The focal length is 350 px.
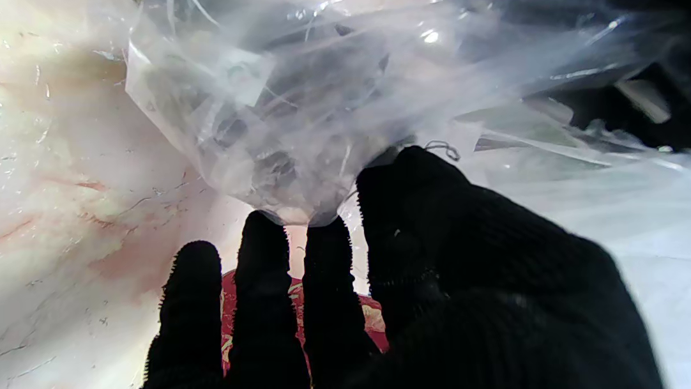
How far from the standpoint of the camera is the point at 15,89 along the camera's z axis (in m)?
0.162

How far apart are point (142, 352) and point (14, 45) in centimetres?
19.6

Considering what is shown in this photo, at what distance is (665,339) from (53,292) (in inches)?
20.83

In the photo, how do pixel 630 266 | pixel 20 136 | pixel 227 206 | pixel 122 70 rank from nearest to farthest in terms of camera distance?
pixel 20 136 → pixel 122 70 → pixel 227 206 → pixel 630 266

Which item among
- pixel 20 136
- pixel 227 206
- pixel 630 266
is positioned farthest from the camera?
pixel 630 266

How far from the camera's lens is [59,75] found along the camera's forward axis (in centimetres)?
17.8

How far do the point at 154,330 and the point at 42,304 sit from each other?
2.94 inches

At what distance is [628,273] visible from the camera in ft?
1.438

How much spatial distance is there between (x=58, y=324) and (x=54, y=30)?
0.160 m

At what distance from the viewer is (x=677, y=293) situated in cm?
40.2

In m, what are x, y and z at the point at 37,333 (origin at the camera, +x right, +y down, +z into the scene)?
(-0.164, 0.074, 0.178)

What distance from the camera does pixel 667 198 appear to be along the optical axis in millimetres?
497

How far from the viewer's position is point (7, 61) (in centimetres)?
15.9

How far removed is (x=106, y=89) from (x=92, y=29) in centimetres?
3.4

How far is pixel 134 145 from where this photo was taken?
21.8 cm

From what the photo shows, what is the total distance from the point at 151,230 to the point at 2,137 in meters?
0.096

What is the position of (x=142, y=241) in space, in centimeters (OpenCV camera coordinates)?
(-13.5, 3.1, 22.7)

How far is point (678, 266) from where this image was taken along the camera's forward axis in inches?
16.69

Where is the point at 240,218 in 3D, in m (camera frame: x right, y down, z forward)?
(-0.093, 0.021, 0.305)

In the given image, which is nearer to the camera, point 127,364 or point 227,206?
point 127,364

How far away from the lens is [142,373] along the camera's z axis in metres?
0.233

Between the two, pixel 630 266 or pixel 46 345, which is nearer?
pixel 46 345
